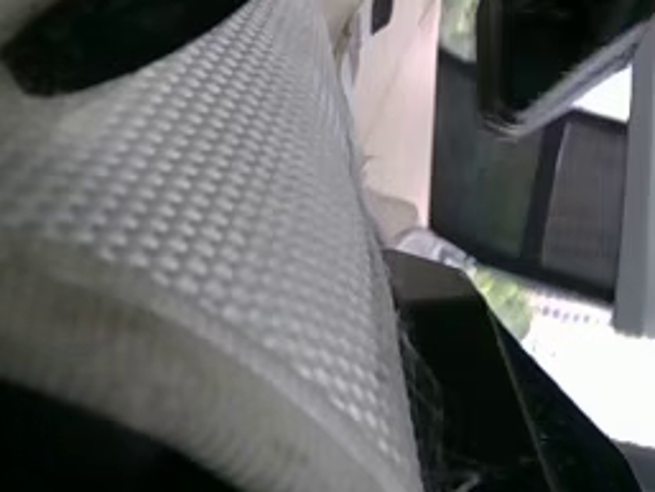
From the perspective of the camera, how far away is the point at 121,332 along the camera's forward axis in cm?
6.5

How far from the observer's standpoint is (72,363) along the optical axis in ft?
0.214

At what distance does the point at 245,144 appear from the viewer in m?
0.072

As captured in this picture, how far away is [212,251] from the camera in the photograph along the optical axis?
69 mm

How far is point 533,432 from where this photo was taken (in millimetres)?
71

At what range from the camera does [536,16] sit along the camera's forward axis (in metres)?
0.185

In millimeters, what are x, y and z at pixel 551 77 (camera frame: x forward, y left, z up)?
(188, -41, 31)

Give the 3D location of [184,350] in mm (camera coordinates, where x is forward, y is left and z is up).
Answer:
(64, 9, -7)

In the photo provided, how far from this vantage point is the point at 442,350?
0.249ft

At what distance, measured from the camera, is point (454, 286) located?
8.6 cm

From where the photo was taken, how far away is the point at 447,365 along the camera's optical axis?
2.94 inches
